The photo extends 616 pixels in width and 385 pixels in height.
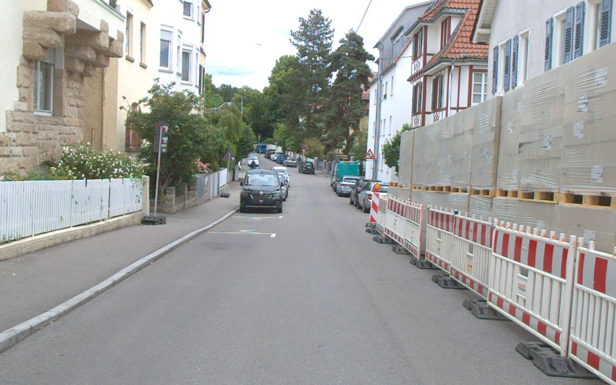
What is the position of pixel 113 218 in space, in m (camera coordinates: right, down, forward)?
(-4.87, 0.61, 15.85)

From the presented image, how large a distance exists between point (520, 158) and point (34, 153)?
463 inches

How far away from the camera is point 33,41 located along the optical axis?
14.5m

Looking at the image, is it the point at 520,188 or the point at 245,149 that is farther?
the point at 245,149

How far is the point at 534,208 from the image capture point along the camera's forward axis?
707cm

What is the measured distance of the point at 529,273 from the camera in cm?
706

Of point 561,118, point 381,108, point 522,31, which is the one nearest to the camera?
point 561,118

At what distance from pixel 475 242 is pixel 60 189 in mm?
7888

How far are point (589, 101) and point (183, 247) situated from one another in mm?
9653

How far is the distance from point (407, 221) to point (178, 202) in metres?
11.1

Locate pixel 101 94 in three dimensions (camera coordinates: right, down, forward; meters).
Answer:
(-7.24, -3.30, 22.08)

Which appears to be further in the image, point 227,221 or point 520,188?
point 227,221

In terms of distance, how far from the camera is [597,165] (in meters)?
5.61

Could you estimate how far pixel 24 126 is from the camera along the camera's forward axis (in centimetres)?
1466

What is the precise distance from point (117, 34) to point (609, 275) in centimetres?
1620

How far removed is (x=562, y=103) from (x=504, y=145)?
2.22 m

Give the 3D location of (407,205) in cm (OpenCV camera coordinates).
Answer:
(227, 28, 1434)

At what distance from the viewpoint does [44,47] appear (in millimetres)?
14592

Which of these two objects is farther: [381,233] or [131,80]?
[131,80]

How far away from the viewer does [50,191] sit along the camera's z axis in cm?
1160

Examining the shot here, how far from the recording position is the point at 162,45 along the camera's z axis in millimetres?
30301

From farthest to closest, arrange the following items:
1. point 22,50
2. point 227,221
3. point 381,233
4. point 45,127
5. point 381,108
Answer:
1. point 381,108
2. point 227,221
3. point 381,233
4. point 45,127
5. point 22,50

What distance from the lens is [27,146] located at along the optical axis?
14.8 m
